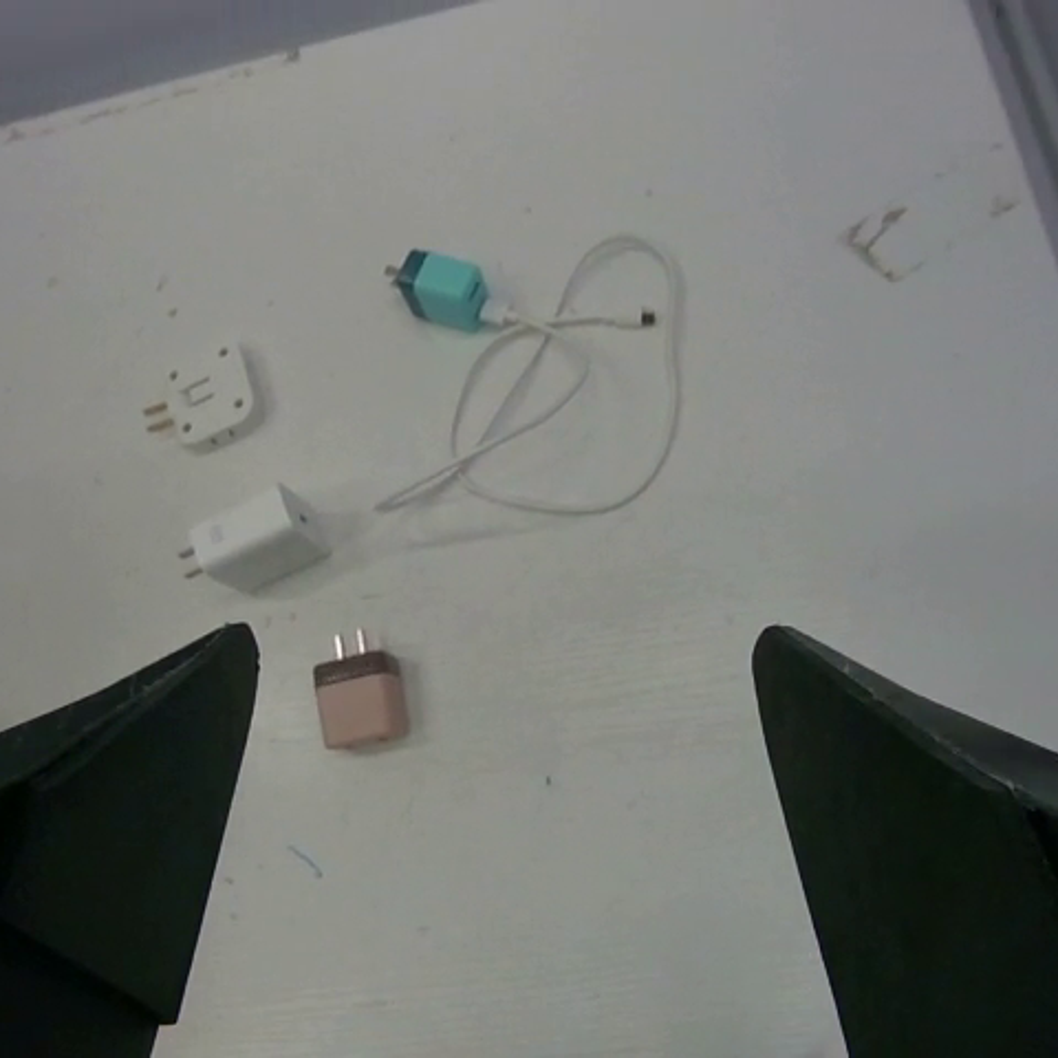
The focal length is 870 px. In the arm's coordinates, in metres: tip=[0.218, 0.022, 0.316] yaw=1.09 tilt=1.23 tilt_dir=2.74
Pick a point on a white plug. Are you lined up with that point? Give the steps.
White plug: at (261, 541)
Spot straight below the gripper: (639, 784)
Error right in the image ≈ -0.188 m
Error up in the image ≈ 0.122 m
Image right, in the arm's axes = (cos(yaw), sin(yaw)) = (cos(1.09), sin(1.09)) = (0.462, 0.887)
Image up, in the arm's axes = (-sin(yaw), cos(yaw)) = (-0.887, 0.462)
Move = error right × image right + error up × image up = -0.188 × (0.462, 0.887) + 0.122 × (-0.887, 0.462) = (-0.195, -0.110) m
New position = tip + move = (0.218, 0.022) + (-0.195, -0.110) = (0.023, -0.088) m
Length of the move = √((-0.195)² + (-0.110)²) = 0.224 m
Lined up (within 0.02 m)? 0.224 ≥ 0.02, so no
